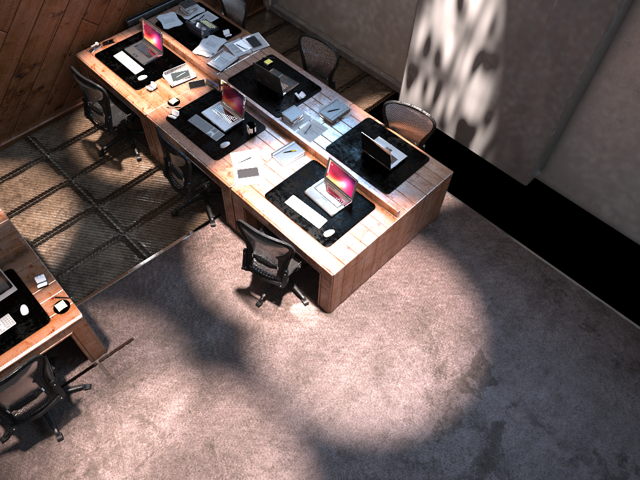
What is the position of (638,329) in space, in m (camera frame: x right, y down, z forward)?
(3.11, 0.87, 5.42)

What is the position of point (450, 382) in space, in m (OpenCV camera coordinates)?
(1.19, 1.30, 5.04)

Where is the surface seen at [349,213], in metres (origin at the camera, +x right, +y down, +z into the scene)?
(0.27, -0.25, 5.17)

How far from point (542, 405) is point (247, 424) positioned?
8.57 feet

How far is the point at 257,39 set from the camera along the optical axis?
21.7 feet

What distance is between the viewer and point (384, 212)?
5.20 metres

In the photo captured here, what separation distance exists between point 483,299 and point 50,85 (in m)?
5.44

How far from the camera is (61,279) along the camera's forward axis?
18.1 feet

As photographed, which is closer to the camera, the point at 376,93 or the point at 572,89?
the point at 572,89

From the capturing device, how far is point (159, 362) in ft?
16.6

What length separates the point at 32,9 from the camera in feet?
19.1

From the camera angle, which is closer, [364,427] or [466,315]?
[364,427]

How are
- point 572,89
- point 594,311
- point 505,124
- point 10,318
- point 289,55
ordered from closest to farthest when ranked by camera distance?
1. point 10,318
2. point 572,89
3. point 594,311
4. point 505,124
5. point 289,55

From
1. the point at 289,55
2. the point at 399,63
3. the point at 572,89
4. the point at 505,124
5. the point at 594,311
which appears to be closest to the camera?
the point at 572,89

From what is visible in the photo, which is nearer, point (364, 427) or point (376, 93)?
point (364, 427)

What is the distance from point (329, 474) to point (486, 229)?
3071mm

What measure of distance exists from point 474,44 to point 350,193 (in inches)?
81.5

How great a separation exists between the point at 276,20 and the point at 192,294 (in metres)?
4.60

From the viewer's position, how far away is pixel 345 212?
5.18 metres

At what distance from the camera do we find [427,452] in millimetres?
4688

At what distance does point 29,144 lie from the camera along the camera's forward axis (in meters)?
6.54

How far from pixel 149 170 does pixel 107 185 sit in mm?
478

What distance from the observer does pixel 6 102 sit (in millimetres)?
6225
